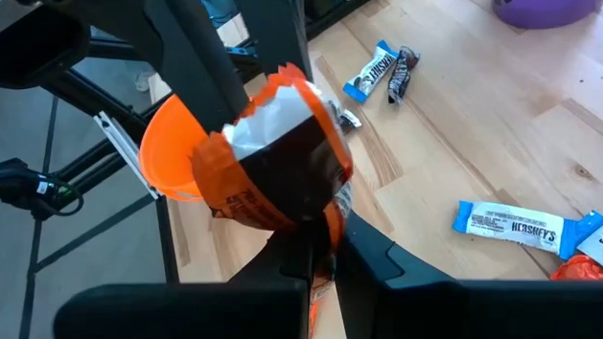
Q: Tell me the distance between the camera and the blue bar at <507, 225>. Report lengths in millimetres. Roughly is fine. Just the number.
A: 275
Q: I'm trying to tell which is farther from the camera, pixel <57, 101> or pixel <516, 136>.
A: pixel <57, 101>
Q: Pick the nearer of pixel <104, 44> and pixel <201, 106>.
A: pixel <201, 106>
Q: Give me the depth of pixel <503, 114>. Report lengths in millimetres. Roughly is fine. Just the number.
A: 333
Q: I want to know how far the blue bar at <507, 225> is from pixel <503, 114>. Report lengths in millimetres. Roughly is fine. Just the number.
A: 128
